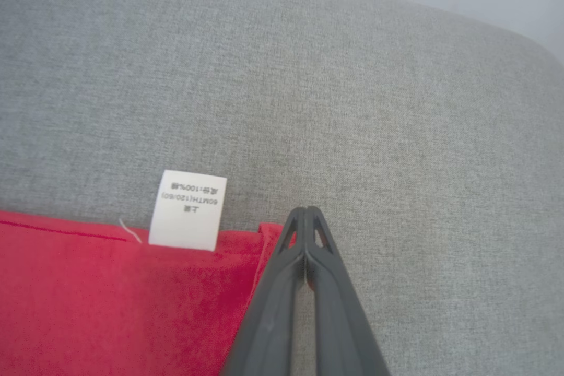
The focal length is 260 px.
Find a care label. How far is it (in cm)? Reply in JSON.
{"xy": [190, 197], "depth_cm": 11.9}
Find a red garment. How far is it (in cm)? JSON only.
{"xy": [104, 304], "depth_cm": 10.3}
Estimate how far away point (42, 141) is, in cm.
11.3
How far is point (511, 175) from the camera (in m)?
0.174
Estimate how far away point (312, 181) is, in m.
0.137
